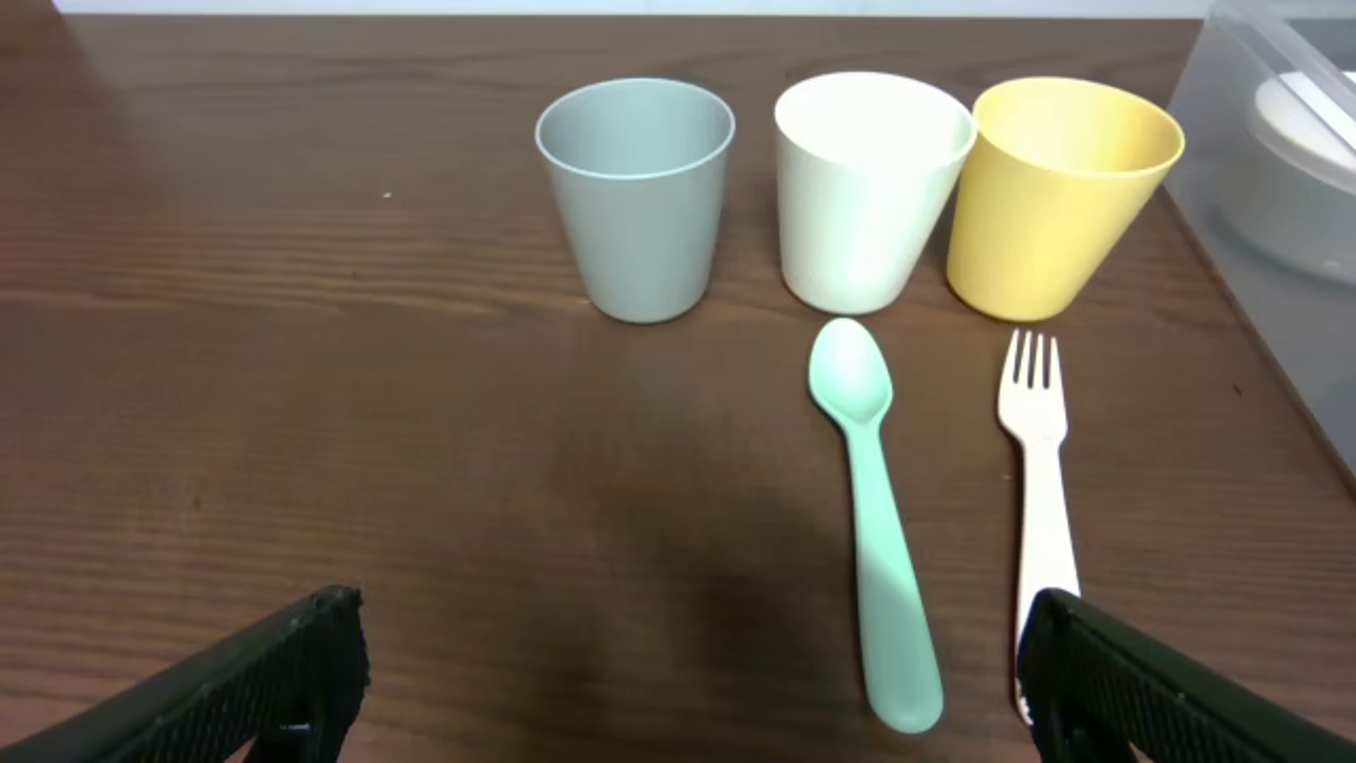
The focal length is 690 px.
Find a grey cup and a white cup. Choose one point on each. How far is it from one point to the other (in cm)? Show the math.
Grey cup: at (632, 134), depth ≈ 30.1 cm
White cup: at (873, 128), depth ≈ 30.4 cm
Gap in the image plane ≈ 10.7 cm
Depth gap = 30.4 − 30.1 = 0.3 cm
Straight-line distance = √(gap in the image plane² + depth gap²) = √(10.7² + 0.3²) = 10.7 cm
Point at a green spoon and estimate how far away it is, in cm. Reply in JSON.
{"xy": [850, 374], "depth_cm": 28.1}
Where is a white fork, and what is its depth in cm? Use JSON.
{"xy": [1032, 420], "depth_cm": 26.9}
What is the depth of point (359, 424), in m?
0.277
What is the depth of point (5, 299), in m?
0.331
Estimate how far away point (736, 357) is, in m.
0.300
